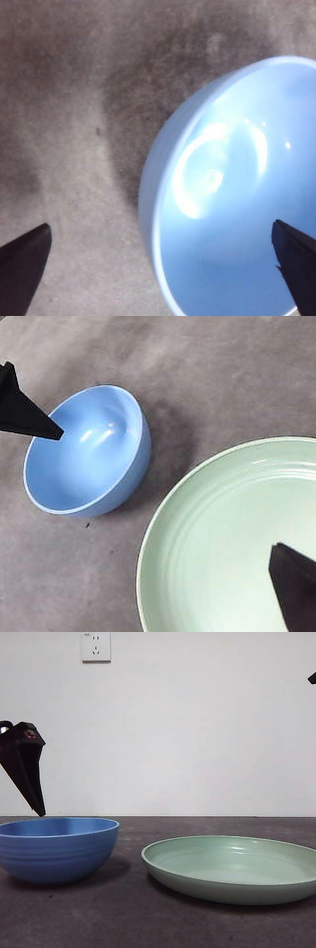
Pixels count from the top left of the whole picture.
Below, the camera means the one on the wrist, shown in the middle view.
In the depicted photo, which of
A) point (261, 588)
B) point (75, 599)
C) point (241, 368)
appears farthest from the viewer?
point (241, 368)

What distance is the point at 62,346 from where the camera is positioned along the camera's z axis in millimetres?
597

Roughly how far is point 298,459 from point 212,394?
11.8 centimetres

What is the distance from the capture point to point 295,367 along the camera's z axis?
40.8 cm

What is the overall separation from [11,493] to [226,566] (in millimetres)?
277

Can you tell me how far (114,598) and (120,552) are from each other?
0.040 metres

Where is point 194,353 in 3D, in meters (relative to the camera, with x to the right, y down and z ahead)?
(0.037, -0.126, 0.473)

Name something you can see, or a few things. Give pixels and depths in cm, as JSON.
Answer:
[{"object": "bowl", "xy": [86, 452], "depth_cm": 46.7}]

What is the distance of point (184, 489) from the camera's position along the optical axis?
0.373 m

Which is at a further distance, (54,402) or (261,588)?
(54,402)

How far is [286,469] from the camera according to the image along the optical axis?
0.359 metres

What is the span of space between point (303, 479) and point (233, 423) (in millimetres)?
86

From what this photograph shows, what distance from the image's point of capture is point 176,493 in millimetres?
372

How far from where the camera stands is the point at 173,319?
51.4 cm

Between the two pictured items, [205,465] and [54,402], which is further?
[54,402]

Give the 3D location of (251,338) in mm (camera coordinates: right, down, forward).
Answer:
(90, -131, 447)

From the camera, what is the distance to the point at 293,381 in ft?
1.321

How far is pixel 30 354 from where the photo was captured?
2.062 ft
